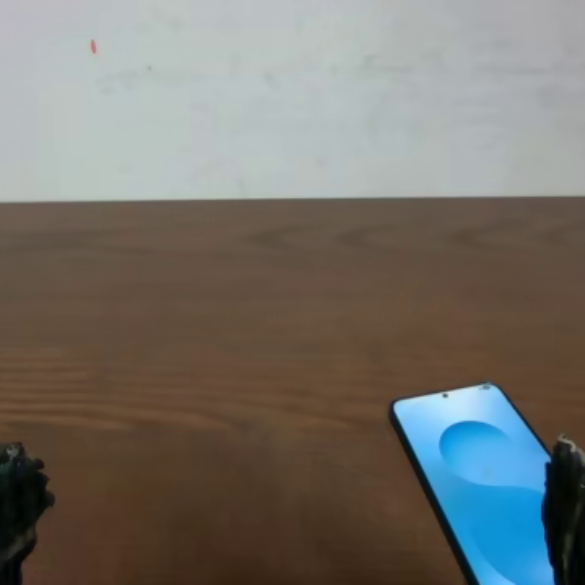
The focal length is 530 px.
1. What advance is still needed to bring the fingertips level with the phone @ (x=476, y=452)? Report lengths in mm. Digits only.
156
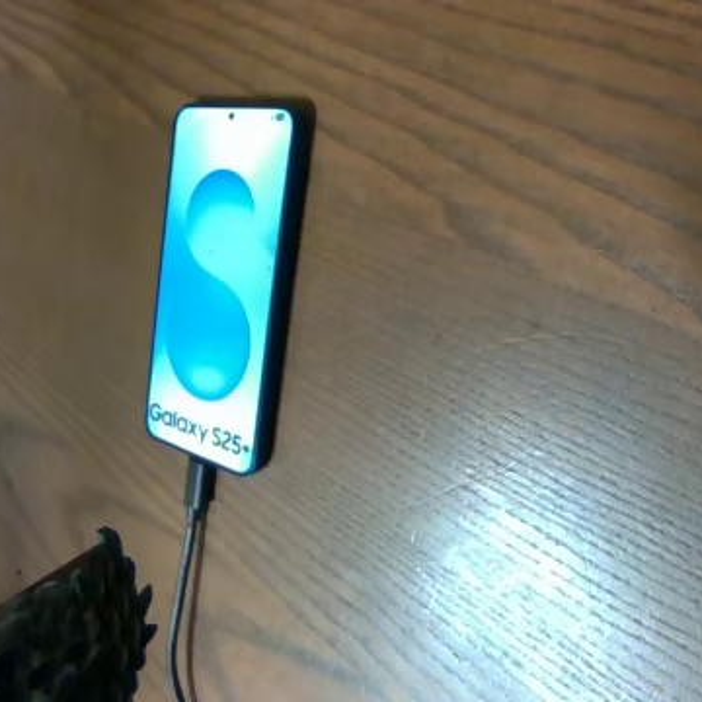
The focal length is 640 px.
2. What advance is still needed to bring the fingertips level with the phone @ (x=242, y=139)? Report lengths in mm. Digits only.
202
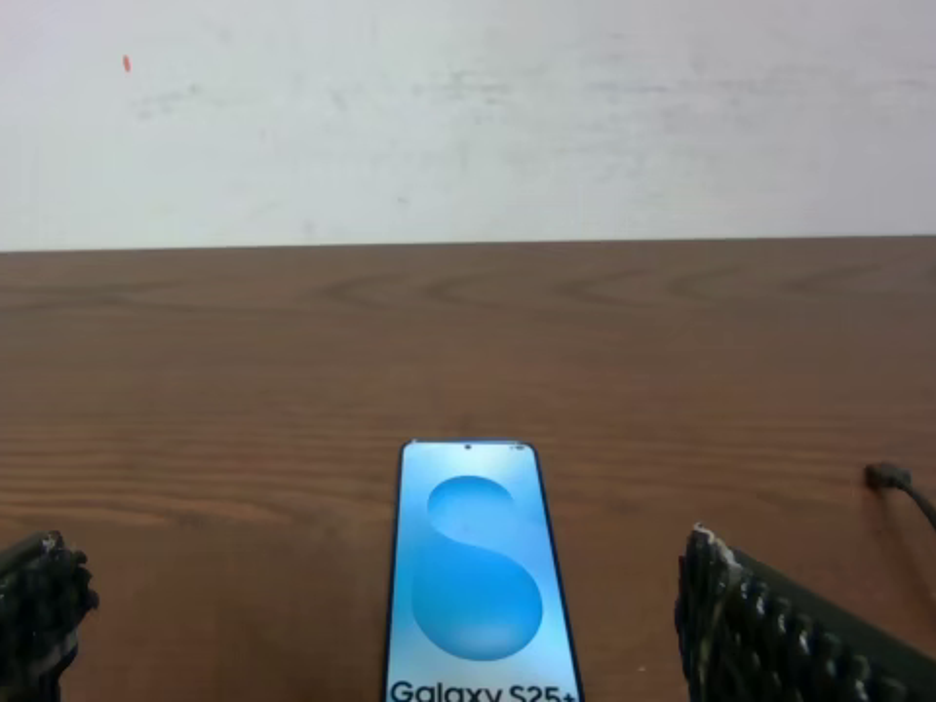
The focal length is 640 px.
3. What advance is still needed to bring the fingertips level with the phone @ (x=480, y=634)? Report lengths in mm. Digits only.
107
